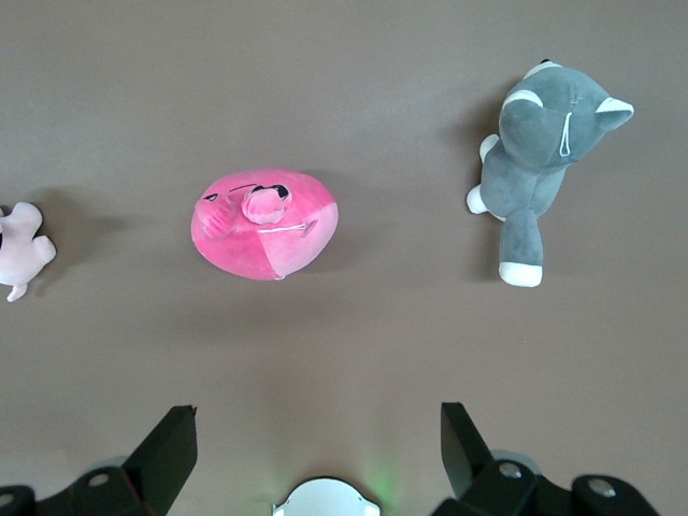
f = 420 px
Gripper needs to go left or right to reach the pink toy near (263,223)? left
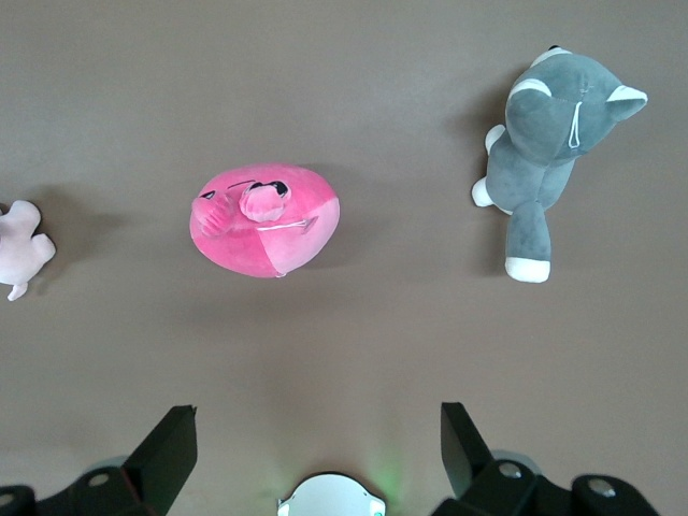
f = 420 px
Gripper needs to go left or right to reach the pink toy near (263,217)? left
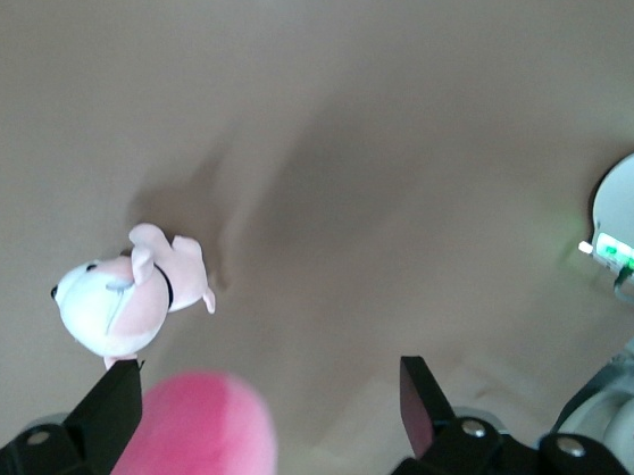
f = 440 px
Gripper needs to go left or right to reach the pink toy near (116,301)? left
